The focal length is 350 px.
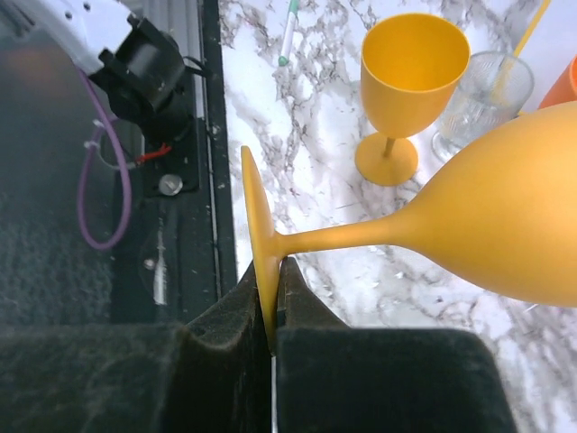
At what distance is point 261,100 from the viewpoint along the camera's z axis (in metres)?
0.48

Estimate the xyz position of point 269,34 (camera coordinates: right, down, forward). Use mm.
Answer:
(-33, -276, 526)

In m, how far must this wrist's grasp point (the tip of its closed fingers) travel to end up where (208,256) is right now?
0.28

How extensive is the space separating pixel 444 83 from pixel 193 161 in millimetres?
301

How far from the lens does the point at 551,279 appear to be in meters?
0.11

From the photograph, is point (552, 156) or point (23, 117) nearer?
point (552, 156)

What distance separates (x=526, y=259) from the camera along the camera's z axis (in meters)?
0.11

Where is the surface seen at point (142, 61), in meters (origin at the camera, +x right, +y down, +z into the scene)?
(-0.146, -0.155, 0.345)

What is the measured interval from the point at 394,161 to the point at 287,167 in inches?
5.15

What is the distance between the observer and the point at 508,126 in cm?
12.8

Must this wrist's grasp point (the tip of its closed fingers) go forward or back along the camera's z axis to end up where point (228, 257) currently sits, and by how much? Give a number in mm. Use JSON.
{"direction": "forward", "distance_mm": 261}

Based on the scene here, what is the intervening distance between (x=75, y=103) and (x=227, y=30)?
0.828 feet

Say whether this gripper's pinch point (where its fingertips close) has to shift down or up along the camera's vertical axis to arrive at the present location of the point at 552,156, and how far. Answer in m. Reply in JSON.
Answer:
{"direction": "up", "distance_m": 0.039}

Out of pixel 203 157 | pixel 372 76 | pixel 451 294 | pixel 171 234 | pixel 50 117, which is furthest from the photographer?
pixel 50 117

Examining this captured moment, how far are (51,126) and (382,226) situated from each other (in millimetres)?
552

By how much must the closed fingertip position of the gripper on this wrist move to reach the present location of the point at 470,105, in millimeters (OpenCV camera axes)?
(170, -124, 173)

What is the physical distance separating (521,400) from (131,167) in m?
0.51

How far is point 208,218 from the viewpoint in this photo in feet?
1.41

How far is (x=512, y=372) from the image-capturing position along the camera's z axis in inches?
13.22

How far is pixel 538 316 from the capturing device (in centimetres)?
35.0

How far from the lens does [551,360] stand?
336mm

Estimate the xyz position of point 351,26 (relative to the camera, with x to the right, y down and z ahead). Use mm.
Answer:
(88, -282, 514)

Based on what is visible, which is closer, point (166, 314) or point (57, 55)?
point (166, 314)

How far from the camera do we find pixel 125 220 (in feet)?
1.29

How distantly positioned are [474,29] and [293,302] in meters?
0.55

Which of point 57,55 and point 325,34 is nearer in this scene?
point 325,34

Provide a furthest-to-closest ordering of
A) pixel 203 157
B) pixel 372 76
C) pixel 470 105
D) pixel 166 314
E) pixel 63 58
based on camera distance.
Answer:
pixel 63 58 → pixel 203 157 → pixel 166 314 → pixel 470 105 → pixel 372 76
